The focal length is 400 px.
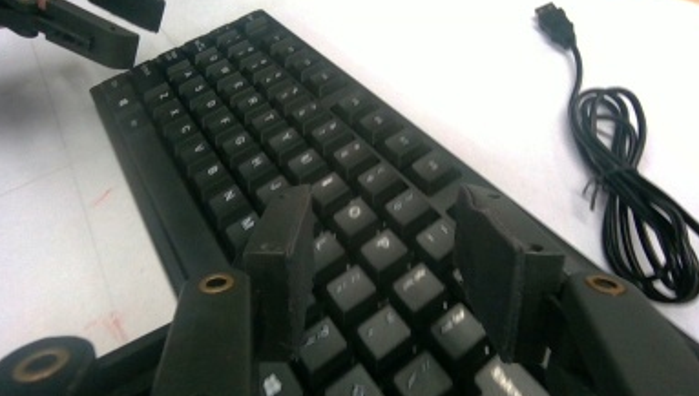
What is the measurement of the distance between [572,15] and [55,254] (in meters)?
0.341

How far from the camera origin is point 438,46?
0.852 ft

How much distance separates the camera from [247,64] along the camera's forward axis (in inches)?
9.21

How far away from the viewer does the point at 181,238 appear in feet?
0.539

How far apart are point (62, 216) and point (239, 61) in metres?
0.129

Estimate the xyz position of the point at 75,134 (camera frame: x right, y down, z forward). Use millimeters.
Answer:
(-170, -40, 243)

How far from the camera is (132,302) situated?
0.551ft

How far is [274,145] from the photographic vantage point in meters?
0.188

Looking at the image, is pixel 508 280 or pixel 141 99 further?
pixel 141 99

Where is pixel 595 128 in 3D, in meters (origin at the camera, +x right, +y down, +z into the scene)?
(0.120, -0.034, 0.192)

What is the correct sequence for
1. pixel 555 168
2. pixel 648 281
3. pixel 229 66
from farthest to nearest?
pixel 229 66 → pixel 555 168 → pixel 648 281

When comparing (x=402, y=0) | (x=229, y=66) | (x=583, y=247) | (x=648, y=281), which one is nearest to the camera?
(x=648, y=281)

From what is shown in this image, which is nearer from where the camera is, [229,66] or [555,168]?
[555,168]

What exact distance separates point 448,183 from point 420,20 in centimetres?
16.7

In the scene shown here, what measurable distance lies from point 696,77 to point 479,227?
0.734 feet

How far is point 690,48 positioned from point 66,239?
36.4 cm

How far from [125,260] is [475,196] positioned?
16.2 cm

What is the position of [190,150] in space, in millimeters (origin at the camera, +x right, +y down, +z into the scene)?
(-78, -23, 194)

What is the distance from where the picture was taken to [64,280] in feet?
0.584

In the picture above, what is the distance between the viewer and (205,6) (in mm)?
329

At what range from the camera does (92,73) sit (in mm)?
285

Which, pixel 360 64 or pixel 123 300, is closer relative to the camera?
pixel 123 300

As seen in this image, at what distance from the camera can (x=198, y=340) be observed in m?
0.057
